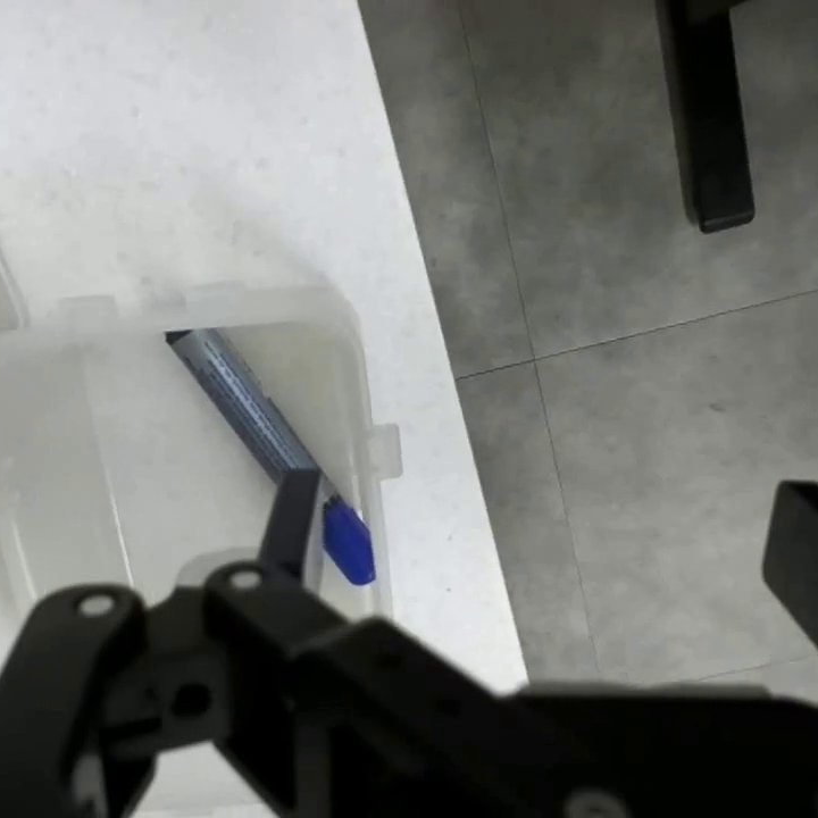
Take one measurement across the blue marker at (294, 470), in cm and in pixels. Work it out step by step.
Real size ≈ 12.0 cm
Endpoints: (189, 331), (374, 576)
Apparent size = √((374 − 189)² + (576 − 331)²) = 307 px
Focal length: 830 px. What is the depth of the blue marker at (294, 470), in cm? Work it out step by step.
Depth = focal length × real size ÷ apparent size = 830 × 12.0 ÷ 307 = 32.4 cm
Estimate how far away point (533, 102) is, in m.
1.120
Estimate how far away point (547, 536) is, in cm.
131.3
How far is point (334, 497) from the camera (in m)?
0.329
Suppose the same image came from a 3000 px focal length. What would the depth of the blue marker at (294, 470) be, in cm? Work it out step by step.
Depth = focal length × real size ÷ apparent size = 3000 × 12.0 ÷ 307 = 117.3 cm
